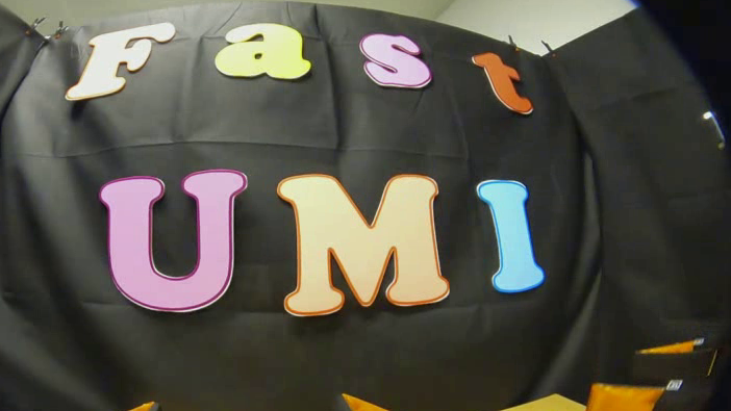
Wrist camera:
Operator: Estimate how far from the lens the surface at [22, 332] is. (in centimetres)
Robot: Around 36.8 cm
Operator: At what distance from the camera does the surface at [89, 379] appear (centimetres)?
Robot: Around 41.3 cm
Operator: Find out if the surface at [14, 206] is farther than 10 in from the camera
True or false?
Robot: True
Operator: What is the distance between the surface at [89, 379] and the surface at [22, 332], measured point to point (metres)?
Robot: Around 0.204 m
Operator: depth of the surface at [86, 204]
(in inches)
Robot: Around 20.4 in
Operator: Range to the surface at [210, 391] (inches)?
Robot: Around 19.6 in
